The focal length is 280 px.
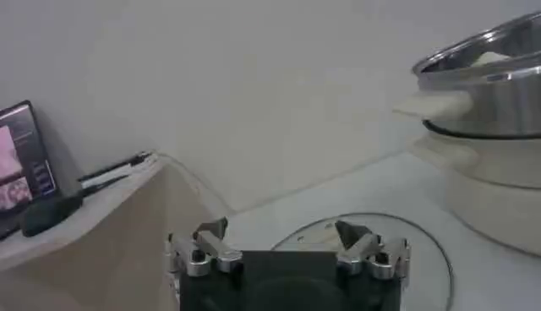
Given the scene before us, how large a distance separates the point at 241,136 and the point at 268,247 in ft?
0.89

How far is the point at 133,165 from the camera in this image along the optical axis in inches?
24.83

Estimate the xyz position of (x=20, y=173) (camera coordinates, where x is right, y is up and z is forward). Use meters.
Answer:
(-0.588, -0.042, 0.657)

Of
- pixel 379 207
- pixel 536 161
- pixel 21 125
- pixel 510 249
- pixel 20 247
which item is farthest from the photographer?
pixel 21 125

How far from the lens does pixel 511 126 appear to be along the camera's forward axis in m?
0.25

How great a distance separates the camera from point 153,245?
77.7cm

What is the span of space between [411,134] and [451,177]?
1.039 ft

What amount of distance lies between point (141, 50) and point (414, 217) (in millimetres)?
647

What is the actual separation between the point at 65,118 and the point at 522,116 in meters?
0.85

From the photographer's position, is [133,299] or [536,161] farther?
[133,299]

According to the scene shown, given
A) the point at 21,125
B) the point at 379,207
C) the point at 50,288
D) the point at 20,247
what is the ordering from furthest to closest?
1. the point at 50,288
2. the point at 21,125
3. the point at 379,207
4. the point at 20,247

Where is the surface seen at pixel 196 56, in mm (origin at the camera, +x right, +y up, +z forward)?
(-163, 224, 626)

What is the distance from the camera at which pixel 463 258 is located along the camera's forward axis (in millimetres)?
339

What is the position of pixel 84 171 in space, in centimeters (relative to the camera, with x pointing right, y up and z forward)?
(-48.1, -4.0, 72.2)

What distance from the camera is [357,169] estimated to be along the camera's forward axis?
2.242 feet

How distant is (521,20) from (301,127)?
410mm

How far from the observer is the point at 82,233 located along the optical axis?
382 mm

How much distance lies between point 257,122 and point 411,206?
372mm

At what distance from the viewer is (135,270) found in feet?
2.63

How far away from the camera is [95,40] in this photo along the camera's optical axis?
24.62 inches

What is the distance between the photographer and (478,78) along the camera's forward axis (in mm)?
255

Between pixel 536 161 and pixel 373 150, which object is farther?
pixel 373 150
